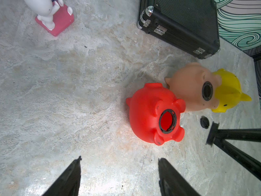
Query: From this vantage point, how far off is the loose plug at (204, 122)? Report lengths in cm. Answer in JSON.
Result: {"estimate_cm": 40.7}
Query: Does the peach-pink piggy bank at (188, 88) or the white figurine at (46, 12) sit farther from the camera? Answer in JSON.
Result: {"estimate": "peach-pink piggy bank"}
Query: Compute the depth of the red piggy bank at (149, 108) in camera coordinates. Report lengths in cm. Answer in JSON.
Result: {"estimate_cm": 20.5}
